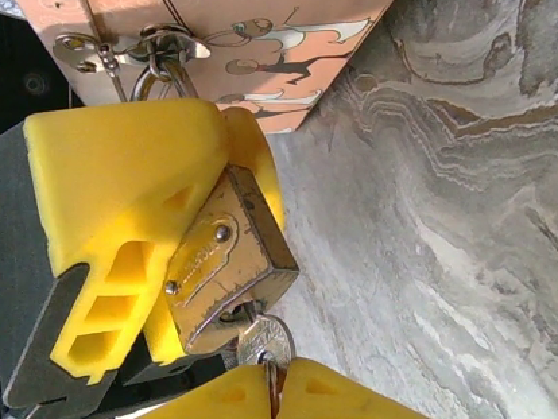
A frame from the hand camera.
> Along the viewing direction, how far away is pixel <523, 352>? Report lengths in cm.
10.5 centimetres, roughly.
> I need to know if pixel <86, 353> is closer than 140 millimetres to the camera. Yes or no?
yes
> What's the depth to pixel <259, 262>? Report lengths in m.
Maybe 0.092 metres.
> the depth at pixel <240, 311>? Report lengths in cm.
About 9.7 centimetres from the camera.
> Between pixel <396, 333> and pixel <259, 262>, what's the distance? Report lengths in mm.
Roughly 82 millimetres.
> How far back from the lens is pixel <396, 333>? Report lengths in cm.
15.9 centimetres.
